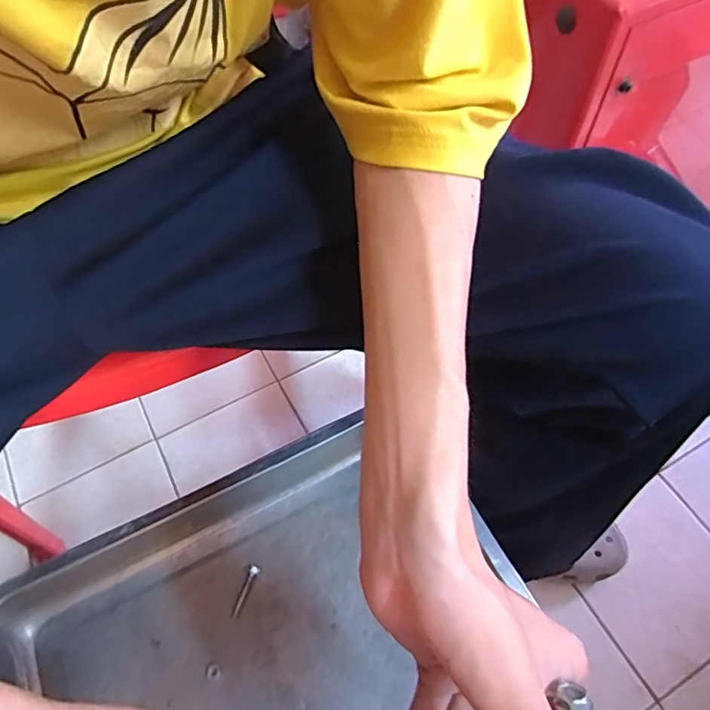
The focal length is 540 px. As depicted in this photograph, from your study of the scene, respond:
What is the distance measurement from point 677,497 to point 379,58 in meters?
0.740

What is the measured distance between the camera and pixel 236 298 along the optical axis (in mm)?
332

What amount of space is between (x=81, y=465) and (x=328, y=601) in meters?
0.519

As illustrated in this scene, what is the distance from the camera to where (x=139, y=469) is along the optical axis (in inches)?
31.22

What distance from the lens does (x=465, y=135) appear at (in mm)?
271

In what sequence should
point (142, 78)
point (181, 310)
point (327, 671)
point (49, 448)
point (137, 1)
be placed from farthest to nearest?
1. point (49, 448)
2. point (327, 671)
3. point (181, 310)
4. point (142, 78)
5. point (137, 1)

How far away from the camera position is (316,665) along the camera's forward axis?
42.6 cm

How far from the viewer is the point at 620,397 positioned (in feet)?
0.931

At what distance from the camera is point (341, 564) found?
0.467m

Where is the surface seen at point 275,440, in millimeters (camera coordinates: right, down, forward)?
(-116, 125, 787)

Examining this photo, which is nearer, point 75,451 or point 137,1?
point 137,1

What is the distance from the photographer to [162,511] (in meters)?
0.451

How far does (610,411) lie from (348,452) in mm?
262

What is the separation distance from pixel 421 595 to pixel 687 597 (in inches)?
25.92

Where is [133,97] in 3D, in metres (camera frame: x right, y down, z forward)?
(-0.107, -0.124, 0.261)

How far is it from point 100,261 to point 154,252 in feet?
0.103

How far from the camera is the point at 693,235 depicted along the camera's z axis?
273 mm

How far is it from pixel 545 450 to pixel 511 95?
0.218 meters

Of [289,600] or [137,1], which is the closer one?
[137,1]

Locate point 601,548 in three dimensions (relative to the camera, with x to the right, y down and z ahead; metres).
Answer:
(0.307, 0.240, 0.672)

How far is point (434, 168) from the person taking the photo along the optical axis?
0.876ft

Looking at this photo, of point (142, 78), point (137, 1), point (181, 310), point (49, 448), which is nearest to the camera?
point (137, 1)

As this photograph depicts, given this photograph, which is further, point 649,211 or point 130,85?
point 649,211
